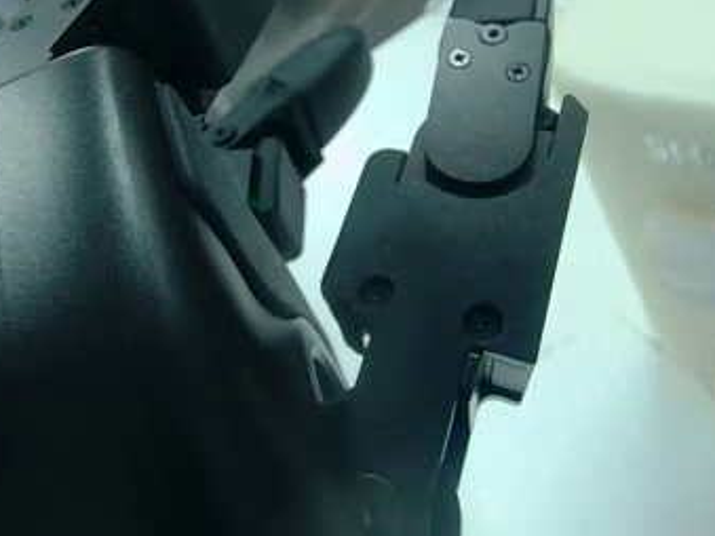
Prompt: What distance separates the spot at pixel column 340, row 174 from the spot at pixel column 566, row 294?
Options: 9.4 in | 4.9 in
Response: 9.4 in

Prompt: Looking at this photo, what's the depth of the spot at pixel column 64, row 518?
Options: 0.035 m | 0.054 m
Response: 0.054 m

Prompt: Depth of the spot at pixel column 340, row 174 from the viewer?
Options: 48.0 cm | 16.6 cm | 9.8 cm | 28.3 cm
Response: 48.0 cm

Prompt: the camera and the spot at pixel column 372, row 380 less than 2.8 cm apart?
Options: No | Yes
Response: No

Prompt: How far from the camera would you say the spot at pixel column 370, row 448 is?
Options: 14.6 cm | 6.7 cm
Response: 6.7 cm

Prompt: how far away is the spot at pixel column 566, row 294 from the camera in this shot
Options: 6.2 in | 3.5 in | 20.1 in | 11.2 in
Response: 11.2 in

